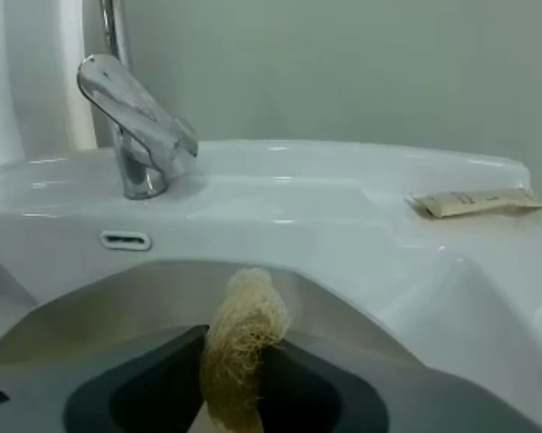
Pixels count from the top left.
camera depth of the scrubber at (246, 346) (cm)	8.5
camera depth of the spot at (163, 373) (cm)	6.6
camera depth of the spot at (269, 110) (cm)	37.1
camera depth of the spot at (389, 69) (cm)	33.7
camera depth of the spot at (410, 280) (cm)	18.6
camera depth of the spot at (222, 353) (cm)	8.6
